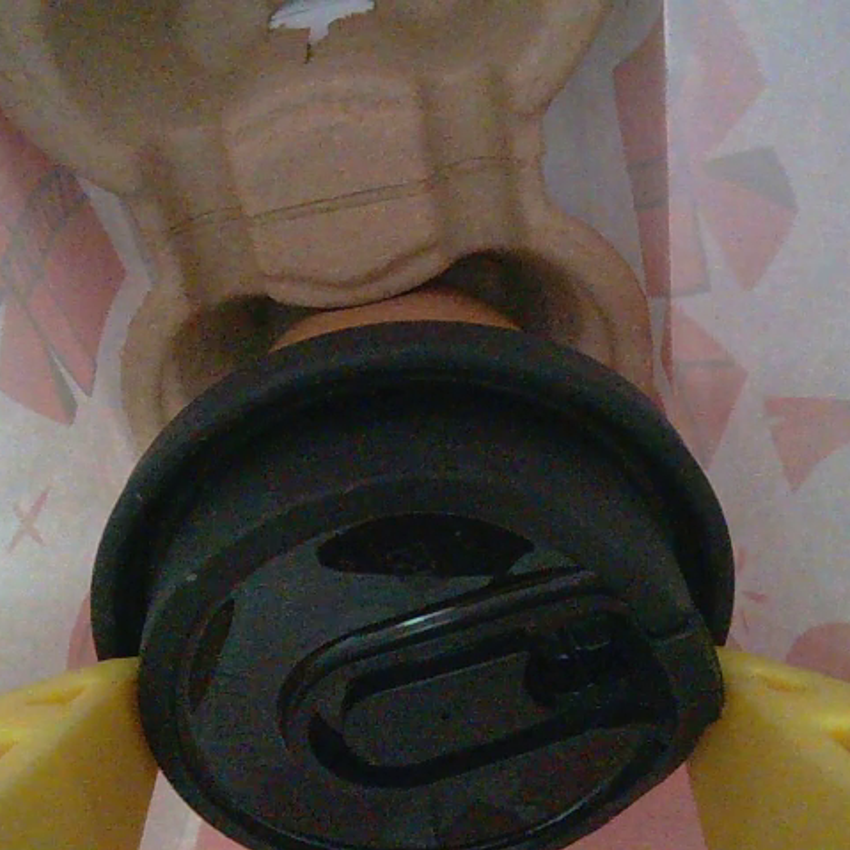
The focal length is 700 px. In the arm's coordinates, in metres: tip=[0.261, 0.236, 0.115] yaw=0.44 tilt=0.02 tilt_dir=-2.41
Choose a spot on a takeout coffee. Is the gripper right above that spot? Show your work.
Takeout coffee: at (410, 606)
Going straight down, the gripper lands at: (420, 689)
Error right in the picture ~ -0.001 m
Error up in the picture ~ 0.022 m
Picture right, in the arm's axes = (cos(yaw), sin(yaw)) = (cos(0.44), sin(0.44)) = (0.905, 0.426)
Picture up, in the arm's axes = (-sin(yaw), cos(yaw)) = (-0.426, 0.905)
Move = error right * picture right + error up * picture up = -0.001 * (0.905, 0.426) + 0.022 * (-0.426, 0.905) = (-0.010, 0.019) m
New position = tip + move = (0.261, 0.236) + (-0.010, 0.019) = (0.251, 0.255) m
Distance to move = sqrt((-0.010)**2 + 0.019**2) = 0.021 m
Lined up (within 0.02 m)? 0.021 >= 0.02, so no
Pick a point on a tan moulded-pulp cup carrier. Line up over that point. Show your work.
Tan moulded-pulp cup carrier: at (341, 178)
Going straight down, the gripper lands at: (420, 689)
Error right in the picture ~ -0.012 m
Error up in the picture ~ 0.062 m
Picture right, in the arm's axes = (cos(yaw), sin(yaw)) = (cos(0.44), sin(0.44)) = (0.905, 0.426)
Picture up, in the arm's axes = (-sin(yaw), cos(yaw)) = (-0.426, 0.905)
Move = error right * picture right + error up * picture up = -0.012 * (0.905, 0.426) + 0.062 * (-0.426, 0.905) = (-0.037, 0.051) m
New position = tip + move = (0.261, 0.236) + (-0.037, 0.051) = (0.224, 0.287) m
Distance to move = sqrt((-0.037)**2 + 0.051**2) = 0.063 m
Already lined up (within 0.02 m)? 0.063 >= 0.02, so no
